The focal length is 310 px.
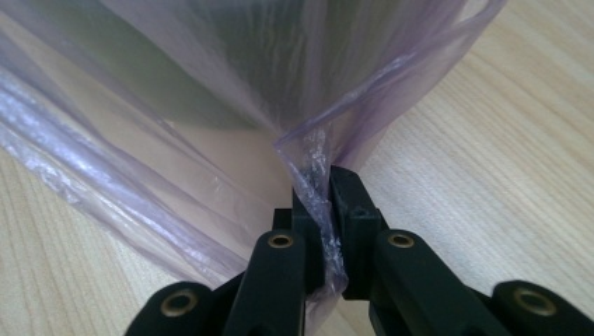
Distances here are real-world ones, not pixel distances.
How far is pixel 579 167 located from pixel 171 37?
19.1 cm

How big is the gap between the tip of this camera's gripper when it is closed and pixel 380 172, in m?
0.031

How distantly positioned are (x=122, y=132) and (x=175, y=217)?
4.6 centimetres

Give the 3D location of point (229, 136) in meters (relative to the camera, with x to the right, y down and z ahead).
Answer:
(-0.026, -0.012, 0.119)

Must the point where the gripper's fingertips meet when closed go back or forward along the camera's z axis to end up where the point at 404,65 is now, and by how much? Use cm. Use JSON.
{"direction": "forward", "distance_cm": 2.7}

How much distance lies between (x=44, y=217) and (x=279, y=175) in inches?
3.83

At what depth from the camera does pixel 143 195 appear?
0.105m

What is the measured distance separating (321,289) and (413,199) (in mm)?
66

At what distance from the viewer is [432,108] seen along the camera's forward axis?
139 mm

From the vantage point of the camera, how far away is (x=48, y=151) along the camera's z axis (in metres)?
0.115

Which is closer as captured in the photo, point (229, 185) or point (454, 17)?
point (229, 185)

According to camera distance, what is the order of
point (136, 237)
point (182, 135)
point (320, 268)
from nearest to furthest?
point (320, 268)
point (136, 237)
point (182, 135)

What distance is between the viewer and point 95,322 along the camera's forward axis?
0.108m

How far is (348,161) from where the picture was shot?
115 mm

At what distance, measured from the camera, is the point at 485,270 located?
0.373 feet

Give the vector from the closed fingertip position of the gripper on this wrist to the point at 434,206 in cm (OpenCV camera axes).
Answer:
(4.7, 0.9, 1.0)

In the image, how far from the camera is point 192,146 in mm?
116

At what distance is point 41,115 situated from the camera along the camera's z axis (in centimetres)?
12.3

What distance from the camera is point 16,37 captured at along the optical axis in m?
0.146

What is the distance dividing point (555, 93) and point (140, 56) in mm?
194

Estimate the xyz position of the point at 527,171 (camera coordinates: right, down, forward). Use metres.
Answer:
(0.098, 0.001, 0.128)

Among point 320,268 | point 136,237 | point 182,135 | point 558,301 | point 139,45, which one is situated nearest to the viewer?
point 558,301

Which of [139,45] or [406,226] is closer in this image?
[406,226]

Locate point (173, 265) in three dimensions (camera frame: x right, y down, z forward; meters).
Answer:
(-0.039, 0.030, 0.095)

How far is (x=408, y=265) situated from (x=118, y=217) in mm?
91

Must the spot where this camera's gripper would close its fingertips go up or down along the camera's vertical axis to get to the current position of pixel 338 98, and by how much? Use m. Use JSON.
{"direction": "up", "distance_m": 0.036}

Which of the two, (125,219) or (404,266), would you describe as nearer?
(404,266)
